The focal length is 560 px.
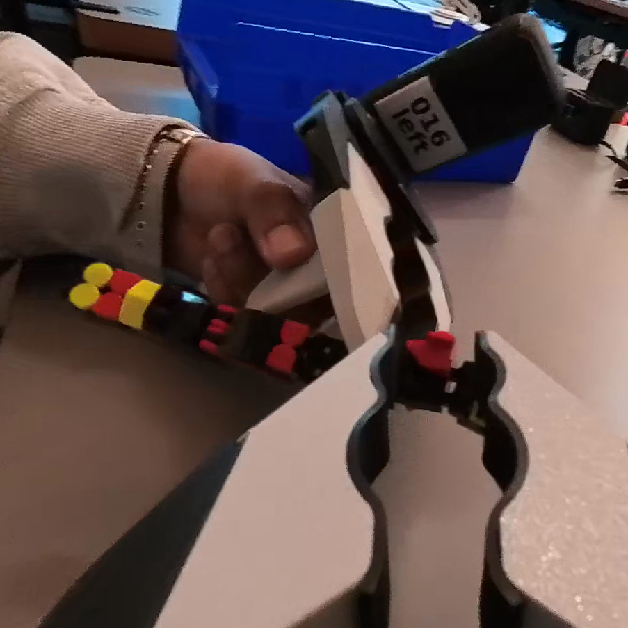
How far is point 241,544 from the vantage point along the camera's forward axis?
0.252 ft

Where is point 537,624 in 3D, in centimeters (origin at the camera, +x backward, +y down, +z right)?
(-6.0, 3.8, 2.7)

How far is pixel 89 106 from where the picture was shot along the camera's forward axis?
31.2 cm

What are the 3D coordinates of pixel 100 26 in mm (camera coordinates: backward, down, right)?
(-700, -292, -203)

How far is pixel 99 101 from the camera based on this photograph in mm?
328

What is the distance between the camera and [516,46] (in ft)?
0.763

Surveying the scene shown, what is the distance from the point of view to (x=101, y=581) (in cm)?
7.5

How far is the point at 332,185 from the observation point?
0.627ft

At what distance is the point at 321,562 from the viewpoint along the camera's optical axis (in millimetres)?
71

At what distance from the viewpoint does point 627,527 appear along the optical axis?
0.221 ft

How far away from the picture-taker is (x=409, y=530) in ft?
0.668
